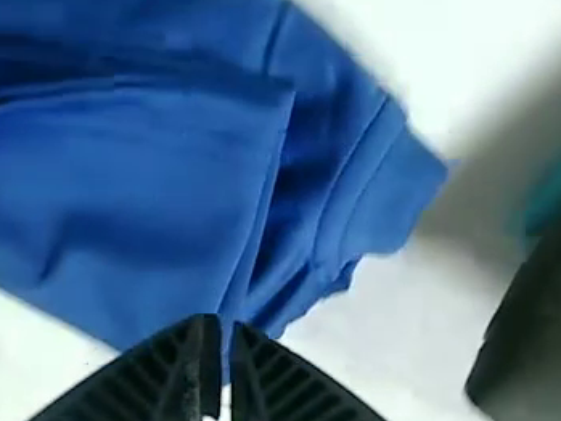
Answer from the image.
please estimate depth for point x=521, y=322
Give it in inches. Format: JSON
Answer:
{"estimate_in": 7.2}
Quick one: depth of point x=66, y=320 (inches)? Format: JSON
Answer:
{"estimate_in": 8.6}
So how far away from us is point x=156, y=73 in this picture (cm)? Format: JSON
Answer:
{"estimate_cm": 20.0}
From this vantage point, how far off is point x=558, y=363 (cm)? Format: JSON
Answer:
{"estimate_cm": 17.8}
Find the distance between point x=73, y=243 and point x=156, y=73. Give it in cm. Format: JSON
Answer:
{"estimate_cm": 5.4}
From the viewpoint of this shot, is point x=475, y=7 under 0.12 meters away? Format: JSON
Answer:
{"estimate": false}
